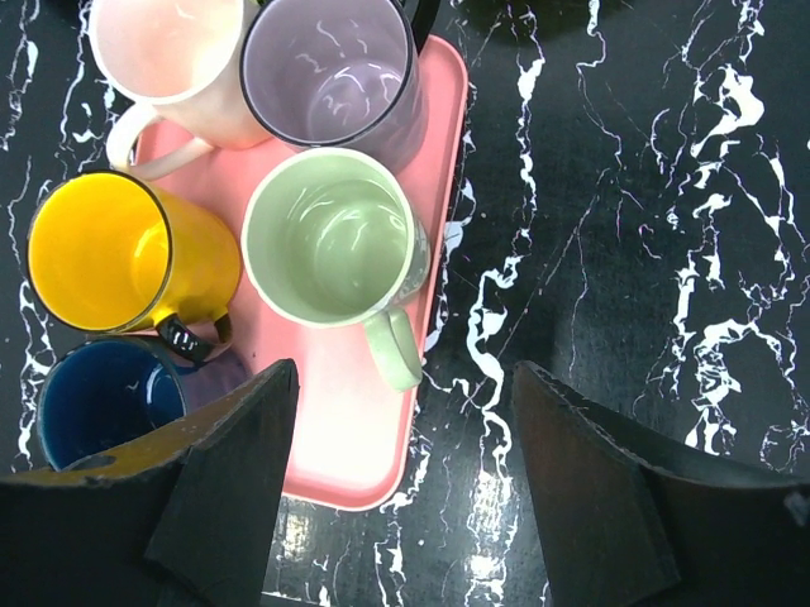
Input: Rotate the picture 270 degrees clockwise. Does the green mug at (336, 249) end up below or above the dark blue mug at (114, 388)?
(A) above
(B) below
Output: (A)
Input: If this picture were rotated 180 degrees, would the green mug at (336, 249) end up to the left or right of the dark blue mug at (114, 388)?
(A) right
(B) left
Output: (B)
